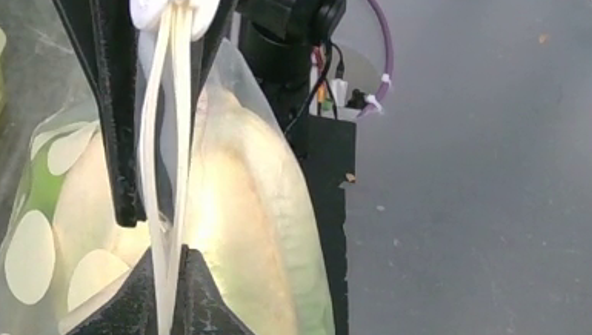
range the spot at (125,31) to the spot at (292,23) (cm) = 42.6
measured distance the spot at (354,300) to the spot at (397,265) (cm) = 5.1
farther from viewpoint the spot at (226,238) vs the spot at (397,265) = spot at (397,265)
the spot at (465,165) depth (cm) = 62.2
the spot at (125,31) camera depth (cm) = 10.7
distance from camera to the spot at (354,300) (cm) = 52.2
